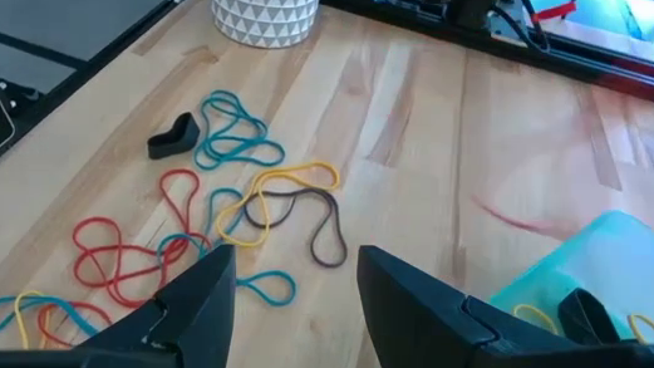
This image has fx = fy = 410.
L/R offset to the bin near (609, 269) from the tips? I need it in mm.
right by 271 millimetres
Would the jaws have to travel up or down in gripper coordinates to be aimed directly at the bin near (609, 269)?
down
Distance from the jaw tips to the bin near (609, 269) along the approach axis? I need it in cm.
around 19.6 centimetres
